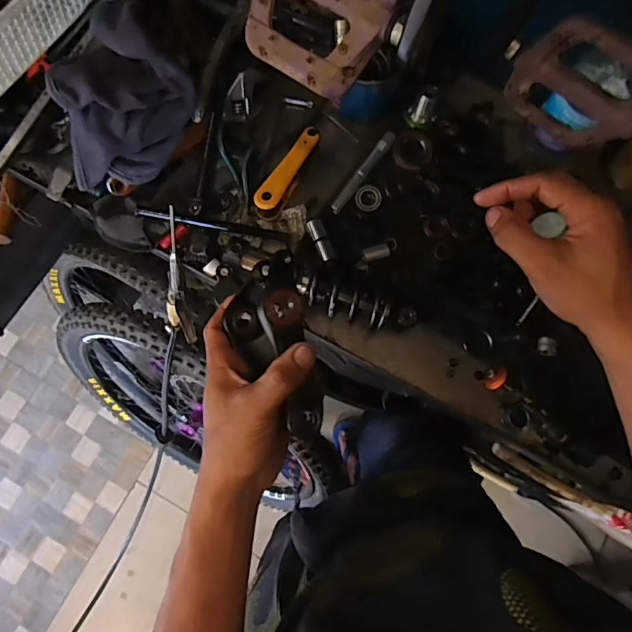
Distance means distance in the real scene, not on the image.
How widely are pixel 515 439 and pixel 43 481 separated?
129.5 cm

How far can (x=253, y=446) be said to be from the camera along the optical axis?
1.099 feet

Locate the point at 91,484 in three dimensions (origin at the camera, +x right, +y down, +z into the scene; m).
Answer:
(-0.626, 0.466, 1.315)

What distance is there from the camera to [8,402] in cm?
134.7

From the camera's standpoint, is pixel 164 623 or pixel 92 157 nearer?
pixel 164 623

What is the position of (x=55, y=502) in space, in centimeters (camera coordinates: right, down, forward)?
(-72.0, 51.2, 130.4)

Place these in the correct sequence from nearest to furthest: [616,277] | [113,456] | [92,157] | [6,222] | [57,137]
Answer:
1. [616,277]
2. [92,157]
3. [57,137]
4. [6,222]
5. [113,456]

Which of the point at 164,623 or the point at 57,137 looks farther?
the point at 57,137

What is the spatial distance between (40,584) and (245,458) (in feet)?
4.248

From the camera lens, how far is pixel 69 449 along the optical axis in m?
1.331

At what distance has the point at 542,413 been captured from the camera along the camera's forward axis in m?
0.539

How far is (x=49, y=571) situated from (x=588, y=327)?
4.769ft

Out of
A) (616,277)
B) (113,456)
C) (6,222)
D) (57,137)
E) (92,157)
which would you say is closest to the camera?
(616,277)

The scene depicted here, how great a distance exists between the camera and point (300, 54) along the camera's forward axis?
28.7 cm

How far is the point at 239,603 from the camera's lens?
361 millimetres

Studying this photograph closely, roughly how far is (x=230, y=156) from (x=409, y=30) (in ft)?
1.139

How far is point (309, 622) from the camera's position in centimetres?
34.9

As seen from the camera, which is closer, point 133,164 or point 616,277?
point 616,277

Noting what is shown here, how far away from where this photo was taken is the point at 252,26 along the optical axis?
11.55 inches

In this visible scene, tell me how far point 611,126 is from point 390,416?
526mm

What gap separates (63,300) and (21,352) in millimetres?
424

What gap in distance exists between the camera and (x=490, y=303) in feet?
1.852

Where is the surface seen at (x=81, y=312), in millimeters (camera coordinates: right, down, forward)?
(-429, -8, 843)
